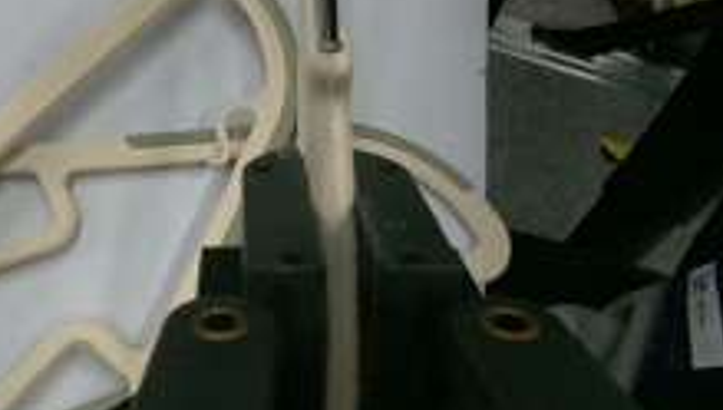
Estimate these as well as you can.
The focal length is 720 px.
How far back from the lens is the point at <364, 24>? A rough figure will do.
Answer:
287 millimetres
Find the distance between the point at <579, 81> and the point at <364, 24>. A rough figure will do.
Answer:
1132 millimetres
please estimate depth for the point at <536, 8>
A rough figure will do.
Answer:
1366 millimetres
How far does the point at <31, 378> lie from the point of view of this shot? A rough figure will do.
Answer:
181 millimetres
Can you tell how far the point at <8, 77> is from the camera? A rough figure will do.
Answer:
220 millimetres
